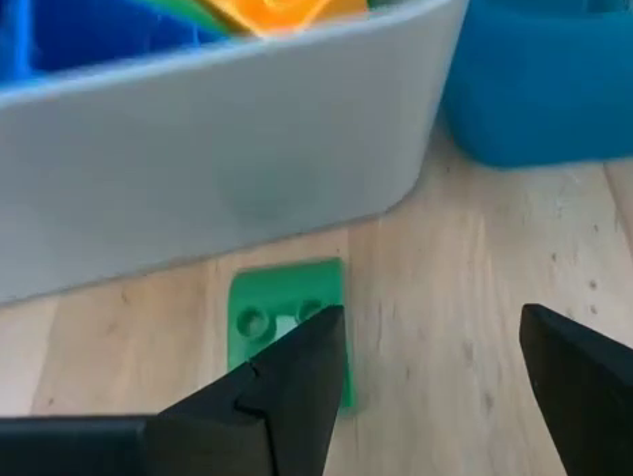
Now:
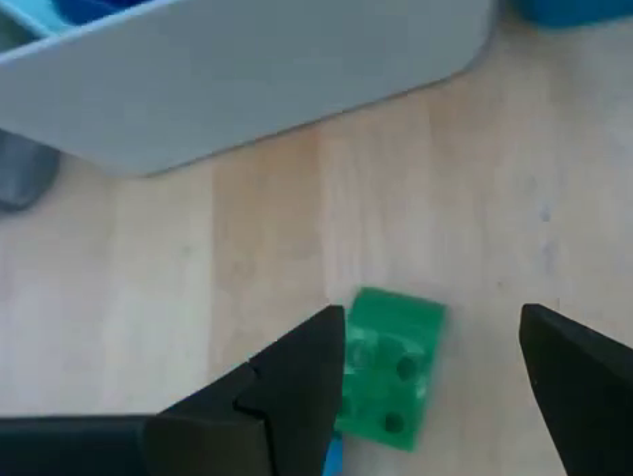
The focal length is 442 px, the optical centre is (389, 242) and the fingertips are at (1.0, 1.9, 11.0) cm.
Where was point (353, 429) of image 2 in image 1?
out of view
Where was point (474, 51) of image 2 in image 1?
[405, 190]
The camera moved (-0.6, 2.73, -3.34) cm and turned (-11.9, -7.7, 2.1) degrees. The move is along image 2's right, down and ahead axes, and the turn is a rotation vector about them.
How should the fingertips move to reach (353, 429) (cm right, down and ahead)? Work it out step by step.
Match in image 1: out of view, so can't triangulate
Estimated depth ≈ 14.1 cm
Right of the camera = (x - centre x) * depth / focal length = (353 - 389) * 14.1 / 442 = -1.1 cm
Down from the camera = (y - centre y) * depth / focal length = (429 - 242) * 14.1 / 442 = 6.0 cm
From the fingertips = (right, down, depth) - fingertips = (-1.1, 6.0, 14.1) - (1.0, 1.9, 11.0) = (-2.1, 4.1, 3.1) cm
Between the fingers? no
